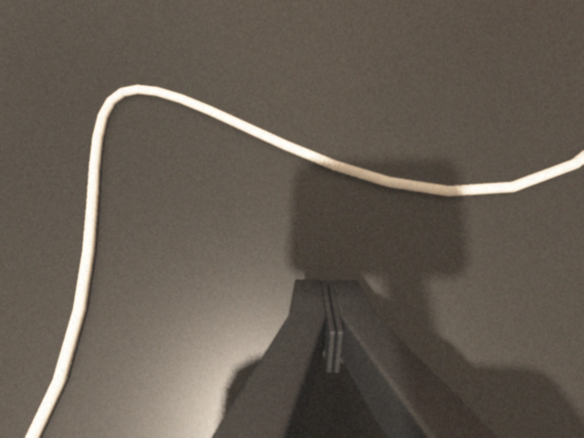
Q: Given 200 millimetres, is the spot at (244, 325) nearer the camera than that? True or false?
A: True.
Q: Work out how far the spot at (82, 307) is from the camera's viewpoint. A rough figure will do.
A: By my estimate, the spot at (82, 307) is 131 millimetres from the camera.
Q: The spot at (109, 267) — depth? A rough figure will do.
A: The distance between the lens and the spot at (109, 267) is 141 millimetres.
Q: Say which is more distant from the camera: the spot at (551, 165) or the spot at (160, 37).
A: Of the spot at (551, 165) and the spot at (160, 37), the more distant from the viewpoint is the spot at (160, 37).
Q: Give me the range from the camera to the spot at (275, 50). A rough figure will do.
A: The distance between the lens and the spot at (275, 50) is 182 millimetres.
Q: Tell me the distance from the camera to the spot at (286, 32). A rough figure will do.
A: The z-distance from the camera to the spot at (286, 32) is 187 millimetres.
